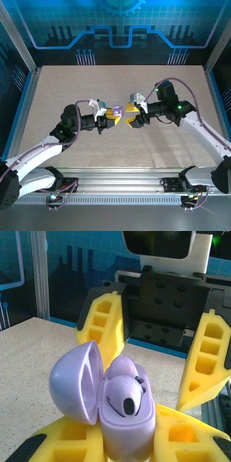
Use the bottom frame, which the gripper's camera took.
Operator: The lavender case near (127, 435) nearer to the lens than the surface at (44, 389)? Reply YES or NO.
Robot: YES
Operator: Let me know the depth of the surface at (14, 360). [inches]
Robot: Its depth is about 22 inches.
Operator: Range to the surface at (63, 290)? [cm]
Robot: About 80 centimetres from the camera.
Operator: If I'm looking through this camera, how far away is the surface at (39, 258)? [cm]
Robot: 75 centimetres.
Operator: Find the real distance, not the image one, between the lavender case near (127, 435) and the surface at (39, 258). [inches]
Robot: Close to 33 inches.
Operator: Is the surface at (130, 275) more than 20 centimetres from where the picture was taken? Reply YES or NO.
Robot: NO
